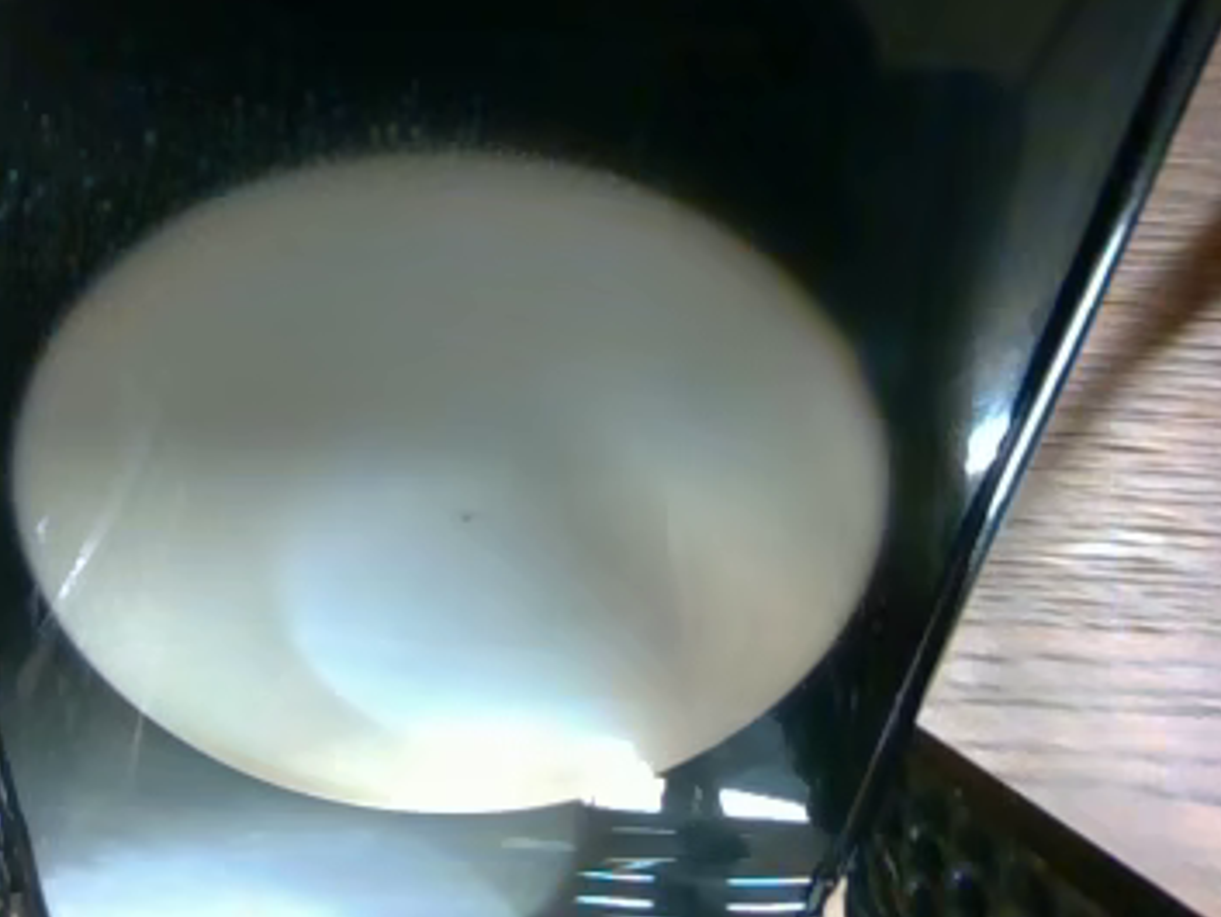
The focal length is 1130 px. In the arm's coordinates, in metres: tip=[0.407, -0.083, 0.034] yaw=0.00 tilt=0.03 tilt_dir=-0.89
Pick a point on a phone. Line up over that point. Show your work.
Phone: at (541, 115)
Spot straight below the gripper: (437, 776)
Offset right in the image ≈ 0.005 m
Offset up in the image ≈ 0.058 m
Image right, in the arm's axes = (cos(yaw), sin(yaw)) = (cos(0.00), sin(0.00)) = (1.000, 0.000)
Image up, in the arm's axes = (-sin(yaw), cos(yaw)) = (0.000, 1.000)
Move = offset right · image right + offset up · image up = 0.005 · (1.000, 0.000) + 0.058 · (0.000, 1.000) = (0.005, 0.058) m
Goal = tip + move = (0.407, -0.083) + (0.005, 0.058) = (0.412, -0.025) m
Length of the move = √(0.005² + 0.058²) = 0.058 m
Lined up before moving (within 0.02 m)? 0.058 ≥ 0.02, so no
